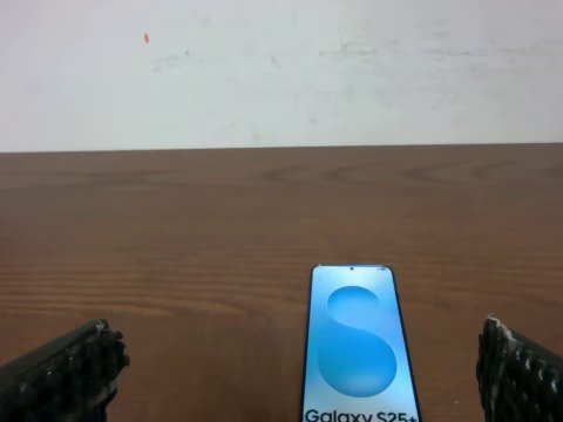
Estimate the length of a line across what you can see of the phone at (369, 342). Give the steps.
True size: about 7.3 cm
Edges: (306, 342), (406, 342)
Apparent size = 406 - 306 = 100 px
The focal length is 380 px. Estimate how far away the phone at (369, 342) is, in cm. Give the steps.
Depth = focal length * true size / apparent size = 380 * 7.3 / 100 = 27.7 cm
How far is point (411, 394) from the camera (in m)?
0.246
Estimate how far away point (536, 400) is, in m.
0.077
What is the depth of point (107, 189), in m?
0.502
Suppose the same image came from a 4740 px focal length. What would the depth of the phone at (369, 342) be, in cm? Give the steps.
Depth = focal length * true size / apparent size = 4740 * 7.3 / 100 = 346.0 cm
